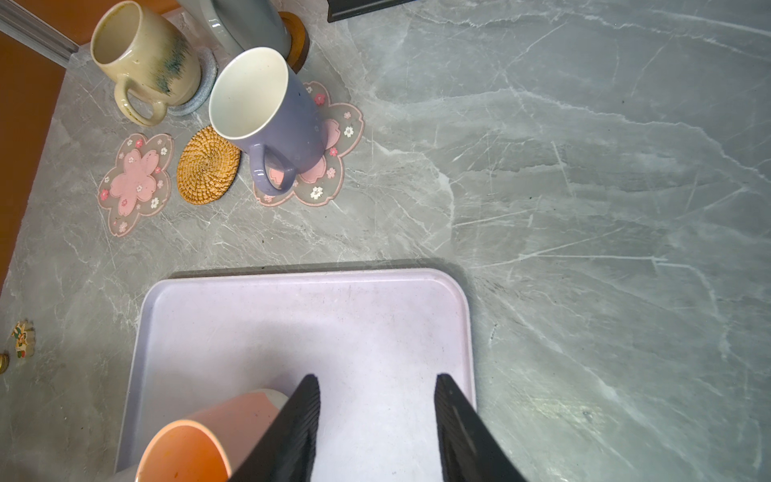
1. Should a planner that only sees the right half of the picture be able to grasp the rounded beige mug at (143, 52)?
no
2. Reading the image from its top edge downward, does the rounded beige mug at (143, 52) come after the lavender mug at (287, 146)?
no
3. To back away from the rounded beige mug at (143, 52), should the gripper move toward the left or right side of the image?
right
